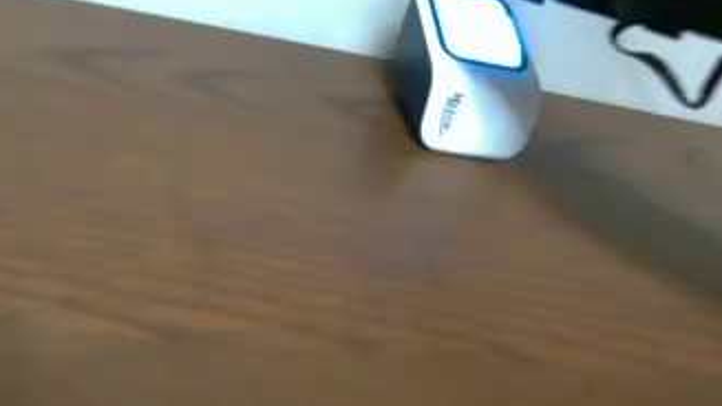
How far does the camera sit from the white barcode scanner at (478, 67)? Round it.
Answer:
About 20 in
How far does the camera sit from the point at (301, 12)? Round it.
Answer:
About 23 in
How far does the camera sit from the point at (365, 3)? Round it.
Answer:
About 24 in
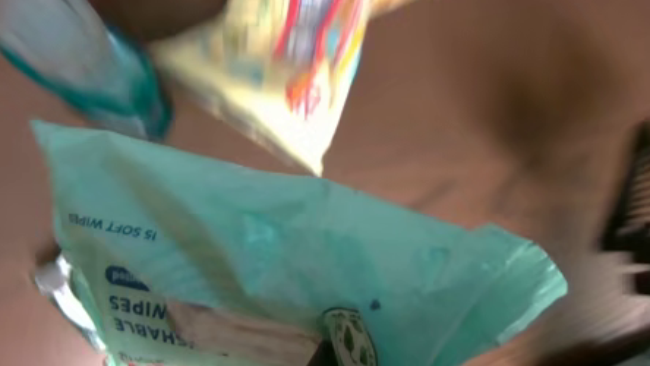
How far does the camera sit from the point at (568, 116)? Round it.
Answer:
About 18 in
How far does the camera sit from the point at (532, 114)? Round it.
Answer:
About 17 in
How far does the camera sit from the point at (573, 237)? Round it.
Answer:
About 18 in
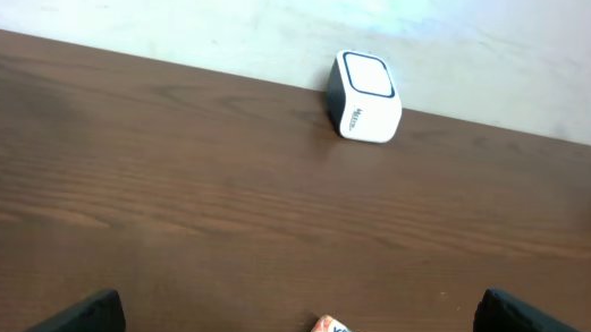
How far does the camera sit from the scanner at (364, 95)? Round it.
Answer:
About 19 in
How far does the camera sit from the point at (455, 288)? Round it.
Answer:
About 13 in
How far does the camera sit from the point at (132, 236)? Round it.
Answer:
About 11 in
